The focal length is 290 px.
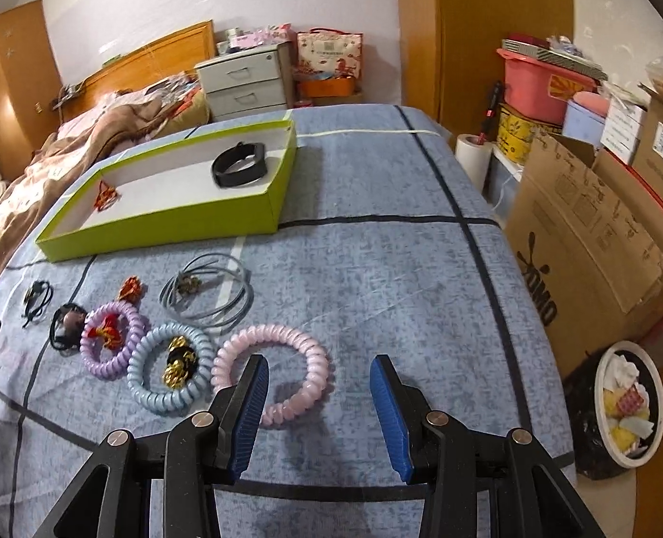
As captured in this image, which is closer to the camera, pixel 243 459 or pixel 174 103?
pixel 243 459

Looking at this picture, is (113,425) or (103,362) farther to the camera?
(103,362)

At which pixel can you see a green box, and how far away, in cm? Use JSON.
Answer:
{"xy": [166, 229], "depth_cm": 18.7}

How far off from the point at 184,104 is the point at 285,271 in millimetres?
1364

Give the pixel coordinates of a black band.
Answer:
(240, 164)

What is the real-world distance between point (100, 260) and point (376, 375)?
0.791 feet

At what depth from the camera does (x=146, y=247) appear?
20.0 cm

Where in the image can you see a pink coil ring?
(274, 367)

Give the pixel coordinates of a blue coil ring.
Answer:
(168, 367)

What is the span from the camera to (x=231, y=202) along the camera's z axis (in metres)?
0.174

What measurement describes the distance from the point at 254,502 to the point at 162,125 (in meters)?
1.255

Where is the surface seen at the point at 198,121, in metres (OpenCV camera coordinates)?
(-0.600, -0.698, 1.135)

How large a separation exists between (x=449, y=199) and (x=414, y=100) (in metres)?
1.200

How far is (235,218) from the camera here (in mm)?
184

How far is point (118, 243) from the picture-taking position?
19.4 cm

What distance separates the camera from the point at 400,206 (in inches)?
8.03

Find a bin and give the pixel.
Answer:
[623, 398]

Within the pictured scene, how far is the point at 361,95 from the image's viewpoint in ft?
4.582

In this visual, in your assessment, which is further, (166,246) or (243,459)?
(166,246)

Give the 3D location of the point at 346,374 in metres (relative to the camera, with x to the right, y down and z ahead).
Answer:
(0.007, 0.047, 0.126)

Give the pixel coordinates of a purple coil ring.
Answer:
(112,337)

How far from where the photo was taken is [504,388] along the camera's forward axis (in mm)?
111

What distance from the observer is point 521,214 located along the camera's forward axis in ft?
1.879
